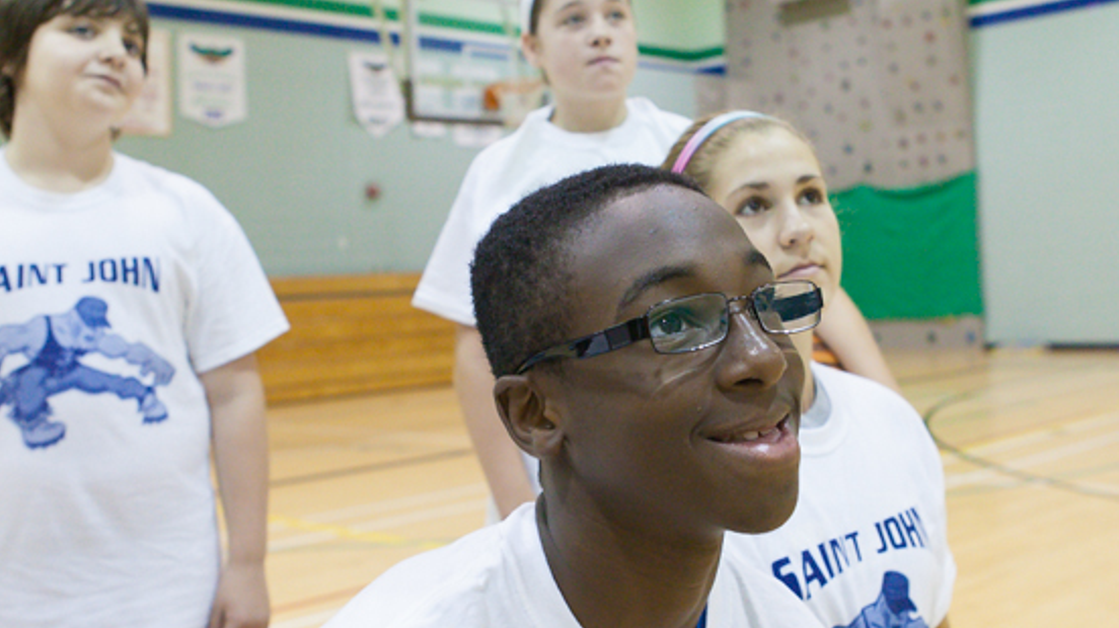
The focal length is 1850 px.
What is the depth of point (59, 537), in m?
1.633
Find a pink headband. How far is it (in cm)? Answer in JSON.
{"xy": [708, 132], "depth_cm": 155.0}
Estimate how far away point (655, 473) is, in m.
1.132
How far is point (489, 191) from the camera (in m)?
1.947
